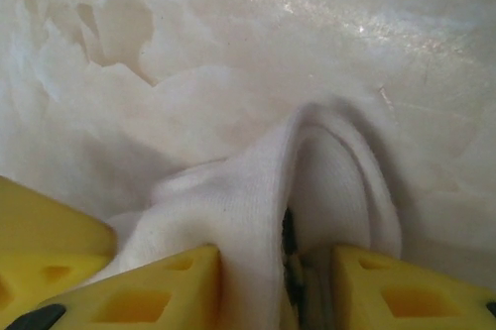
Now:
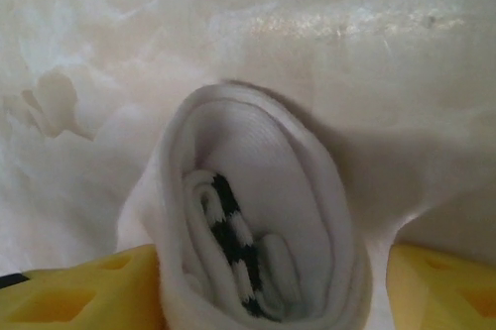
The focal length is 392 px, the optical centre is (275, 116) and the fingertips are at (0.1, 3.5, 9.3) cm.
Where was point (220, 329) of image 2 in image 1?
out of view
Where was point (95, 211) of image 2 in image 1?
[124, 159]
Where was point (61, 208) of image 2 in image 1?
[80, 141]
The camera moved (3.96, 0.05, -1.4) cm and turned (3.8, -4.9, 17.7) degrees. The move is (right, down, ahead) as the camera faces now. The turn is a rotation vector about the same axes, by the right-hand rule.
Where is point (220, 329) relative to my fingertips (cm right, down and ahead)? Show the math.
Same point in image 1: out of view, so can't triangulate
Depth by eye ~ 7.5 cm
Right of the camera = (x - centre x) * depth / focal length = (220 - 275) * 7.5 / 392 = -1.1 cm
Down from the camera = (y - centre y) * depth / focal length = (329 - 116) * 7.5 / 392 = 4.1 cm
Offset = (right, down, depth) - fingertips = (-1.1, 4.1, 7.5) - (0.1, 3.5, 9.3) = (-1.2, 0.6, -1.8) cm
Between the fingers? yes
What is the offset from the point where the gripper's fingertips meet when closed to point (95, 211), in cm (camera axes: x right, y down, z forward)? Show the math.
Same point in image 1: (124, 159)
Lens distortion: small
With the camera's turn undone = (124, 159) rotated by (-3.8, 4.9, -17.7) degrees = (183, 222)
Shift in x = 183 - 95 = 88 px
Pixels from centre = 183 - 275 = -92 px
Depth = (focal length * move right - pixels from centre * move ahead) / shift = (392 * 3.96 - (-92) * (-1.4)) / 88 = (1552.32 - 128.8) / 88 = 1423.52 / 88 = 16.2 cm
Right of the camera = (x - centre x) * depth / focal length = (95 - 275) * 16.2 / 392 = -7.4 cm
Down from the camera = (y - centre y) * depth / focal length = (211 - 116) * 16.2 / 392 = 3.9 cm
Offset = (right, down, depth) - fingertips = (-7.4, 3.9, 16.2) - (0.1, 3.5, 9.3) = (-7.5, 0.4, 6.9) cm
Between the fingers? no
